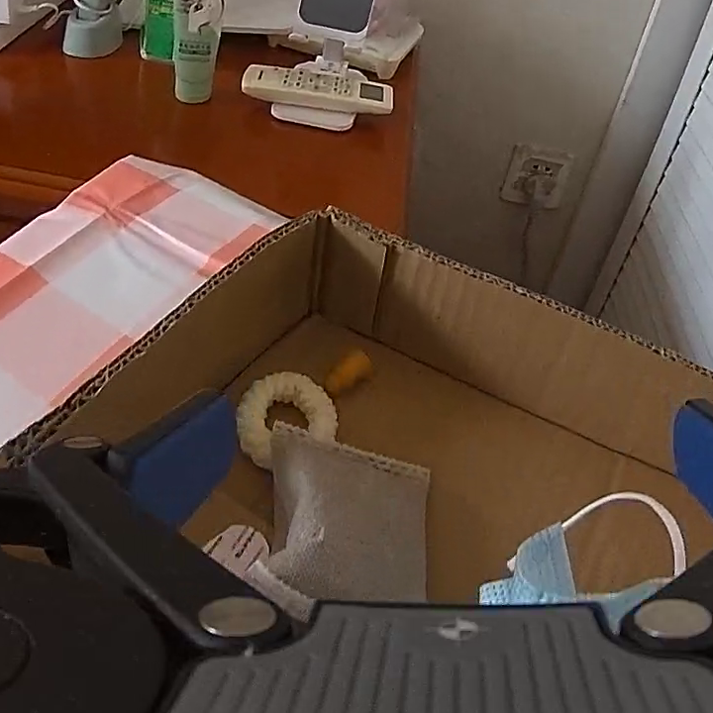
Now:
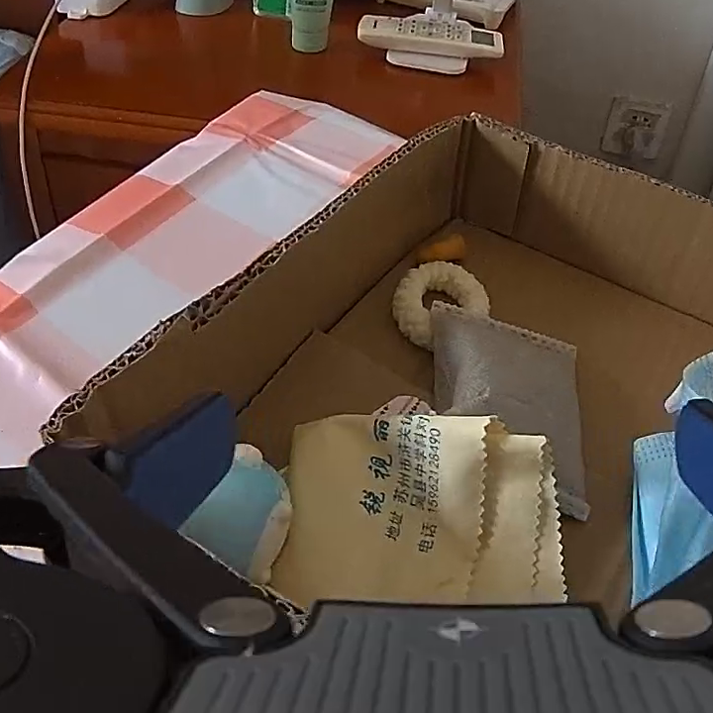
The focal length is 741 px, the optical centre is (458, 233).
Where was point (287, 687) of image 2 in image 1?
on the gripper
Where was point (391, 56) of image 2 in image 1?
[276, 110]
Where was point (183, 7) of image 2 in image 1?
[70, 48]
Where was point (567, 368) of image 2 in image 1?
[418, 497]
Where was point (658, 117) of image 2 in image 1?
[559, 166]
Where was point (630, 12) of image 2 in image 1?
[533, 60]
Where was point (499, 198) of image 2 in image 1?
[357, 298]
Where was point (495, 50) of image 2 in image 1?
[384, 105]
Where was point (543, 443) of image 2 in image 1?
hidden
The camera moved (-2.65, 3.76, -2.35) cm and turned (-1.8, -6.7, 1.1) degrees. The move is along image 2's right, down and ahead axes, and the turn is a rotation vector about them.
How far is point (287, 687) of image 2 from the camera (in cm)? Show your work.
Same point in image 1: it moves with the camera, so can't triangulate
Depth ≈ 4.8 cm
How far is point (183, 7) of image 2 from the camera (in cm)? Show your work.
Same point in image 1: (70, 48)
Lens distortion: too large to triangulate
Depth ≈ 70.6 cm
